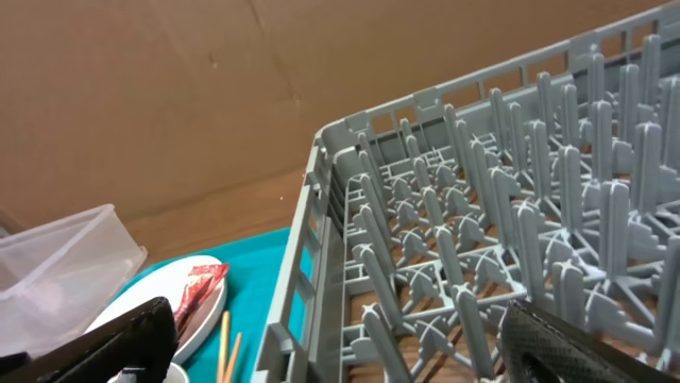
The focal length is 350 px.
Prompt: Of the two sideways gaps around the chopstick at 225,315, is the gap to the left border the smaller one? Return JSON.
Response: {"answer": "yes"}

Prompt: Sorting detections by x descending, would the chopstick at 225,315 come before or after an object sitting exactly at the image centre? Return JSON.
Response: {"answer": "after"}

